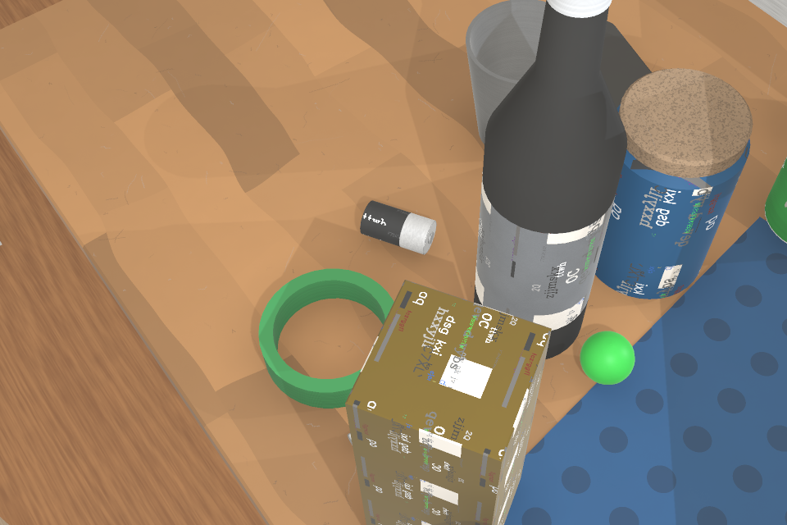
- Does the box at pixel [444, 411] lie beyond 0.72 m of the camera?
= no
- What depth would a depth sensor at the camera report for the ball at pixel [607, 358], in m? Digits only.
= 0.614
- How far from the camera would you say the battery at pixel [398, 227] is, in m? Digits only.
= 0.689
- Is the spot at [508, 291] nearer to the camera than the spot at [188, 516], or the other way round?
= spot at [508, 291]
